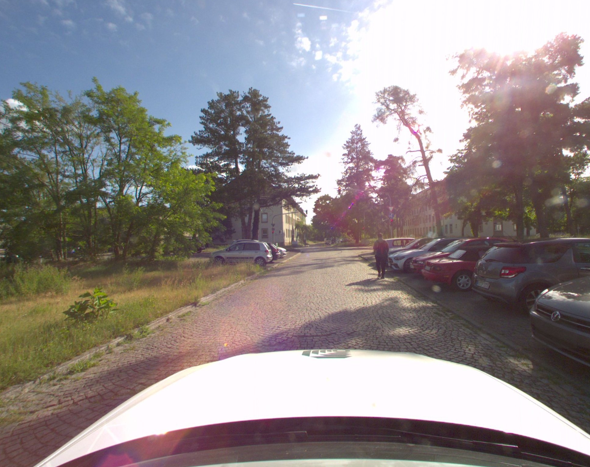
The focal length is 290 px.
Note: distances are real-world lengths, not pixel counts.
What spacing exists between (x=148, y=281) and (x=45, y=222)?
9300mm

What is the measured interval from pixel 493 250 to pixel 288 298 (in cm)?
494

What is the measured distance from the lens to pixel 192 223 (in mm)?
18529

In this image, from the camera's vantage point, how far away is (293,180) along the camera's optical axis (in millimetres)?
39769

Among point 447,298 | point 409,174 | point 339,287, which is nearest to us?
point 447,298

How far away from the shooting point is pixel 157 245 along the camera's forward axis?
17.2m

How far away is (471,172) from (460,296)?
1344 cm

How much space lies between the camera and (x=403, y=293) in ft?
26.3

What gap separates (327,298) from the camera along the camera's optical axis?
24.6 feet

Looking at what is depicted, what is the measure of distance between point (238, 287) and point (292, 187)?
2474 centimetres

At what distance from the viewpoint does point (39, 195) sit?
1882 centimetres

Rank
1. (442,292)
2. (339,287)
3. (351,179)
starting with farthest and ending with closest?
(351,179)
(339,287)
(442,292)

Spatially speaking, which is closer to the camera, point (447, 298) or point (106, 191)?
point (447, 298)

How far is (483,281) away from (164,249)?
15.6 meters

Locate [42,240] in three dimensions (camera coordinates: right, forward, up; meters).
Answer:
(-12.98, 16.63, -0.37)

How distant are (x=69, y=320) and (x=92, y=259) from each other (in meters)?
14.6

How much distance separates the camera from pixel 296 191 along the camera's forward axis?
37.6 metres

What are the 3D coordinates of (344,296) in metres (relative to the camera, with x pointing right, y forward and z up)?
(1.32, 7.56, -1.61)

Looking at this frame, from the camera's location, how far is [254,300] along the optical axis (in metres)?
7.76

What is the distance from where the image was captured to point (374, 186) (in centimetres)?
5507

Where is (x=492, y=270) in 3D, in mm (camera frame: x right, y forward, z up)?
(4070, 5689, -740)

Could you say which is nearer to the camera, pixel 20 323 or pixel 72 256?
pixel 20 323

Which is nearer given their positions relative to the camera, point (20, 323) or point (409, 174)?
point (20, 323)
